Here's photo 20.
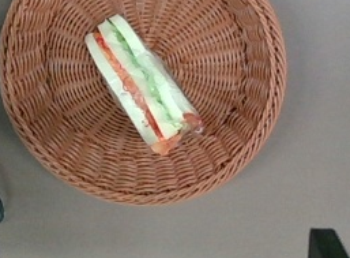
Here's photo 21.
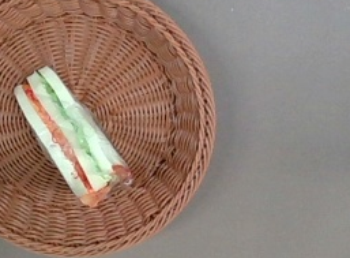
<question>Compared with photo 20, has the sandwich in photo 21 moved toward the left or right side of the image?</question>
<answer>left</answer>
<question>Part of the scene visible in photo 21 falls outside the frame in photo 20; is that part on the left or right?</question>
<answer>right</answer>
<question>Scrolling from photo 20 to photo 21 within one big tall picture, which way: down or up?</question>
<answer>up</answer>
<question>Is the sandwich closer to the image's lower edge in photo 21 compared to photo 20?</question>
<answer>yes</answer>
